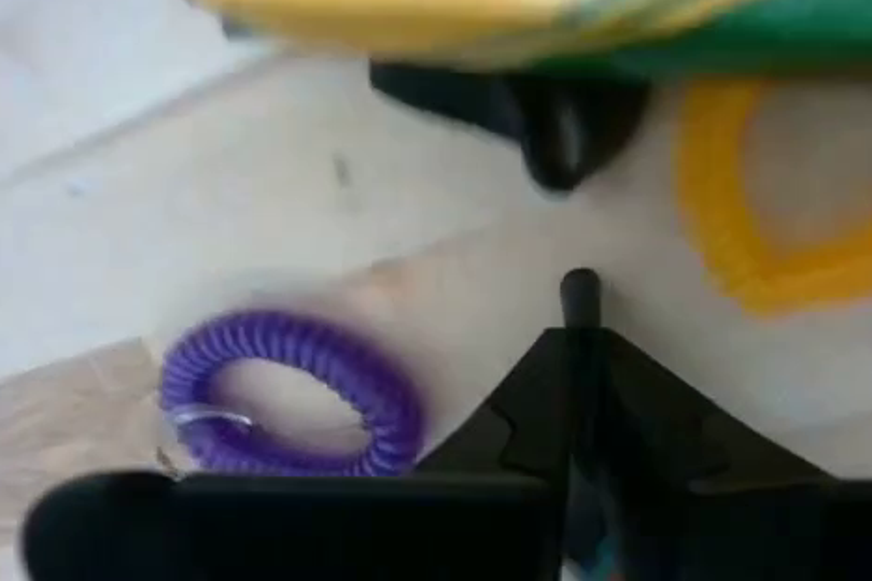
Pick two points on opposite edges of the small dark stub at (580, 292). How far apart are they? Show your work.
Actual size: about 1.0 cm
Opposite edges: (580, 268), (580, 327)
Size in the image = 327 - 268 = 59 px
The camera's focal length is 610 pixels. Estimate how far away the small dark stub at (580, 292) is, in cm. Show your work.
Depth = focal length * actual size / size in the image = 610 * 1.0 / 59 = 10.3 cm
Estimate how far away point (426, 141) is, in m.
0.11
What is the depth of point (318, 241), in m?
0.12
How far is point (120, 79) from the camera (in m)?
0.12
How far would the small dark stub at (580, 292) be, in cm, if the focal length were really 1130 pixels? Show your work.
Depth = focal length * actual size / size in the image = 1130 * 1.0 / 59 = 19.2 cm
